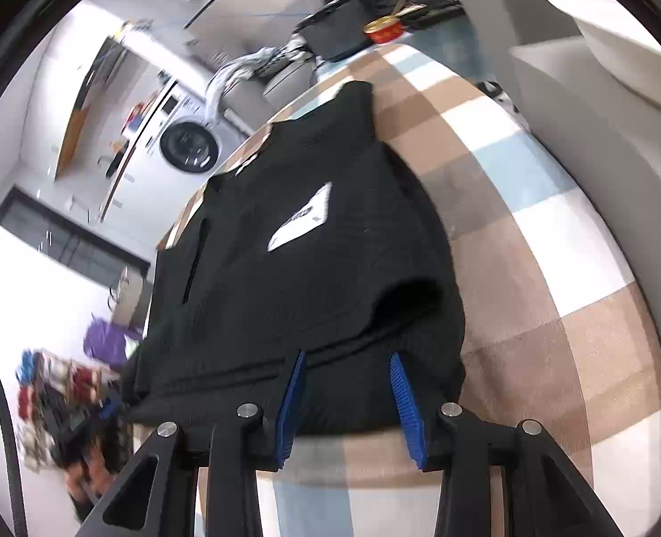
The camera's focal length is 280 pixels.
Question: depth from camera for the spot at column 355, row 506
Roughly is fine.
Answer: 12 centimeters

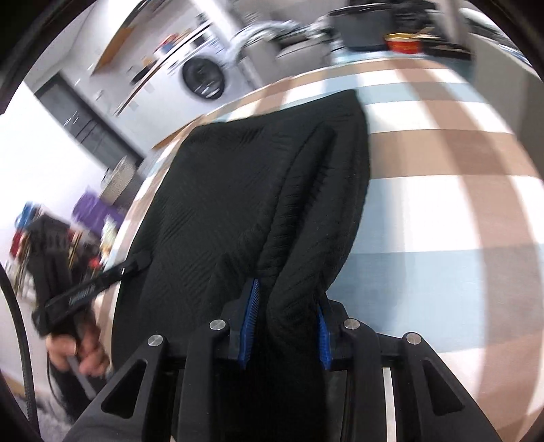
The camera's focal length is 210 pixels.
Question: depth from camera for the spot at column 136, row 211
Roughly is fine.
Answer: 40 centimeters

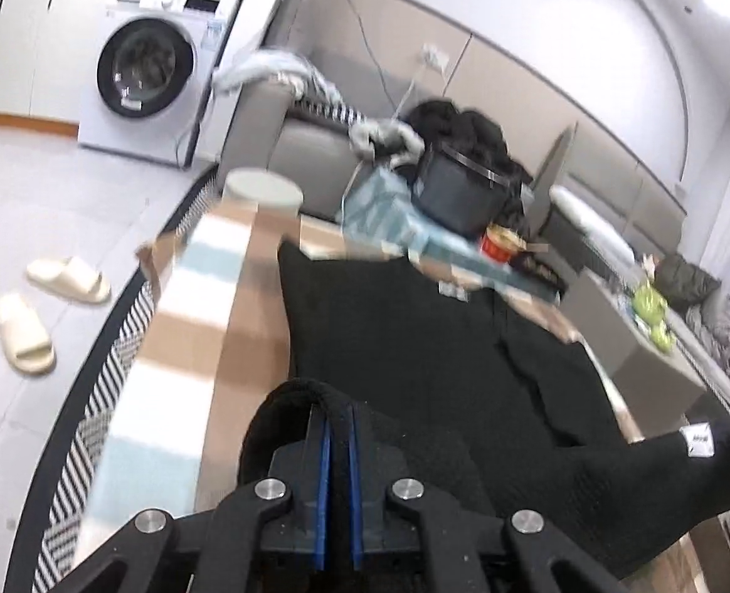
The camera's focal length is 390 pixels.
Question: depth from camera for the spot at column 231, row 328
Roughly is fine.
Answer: 36 centimeters

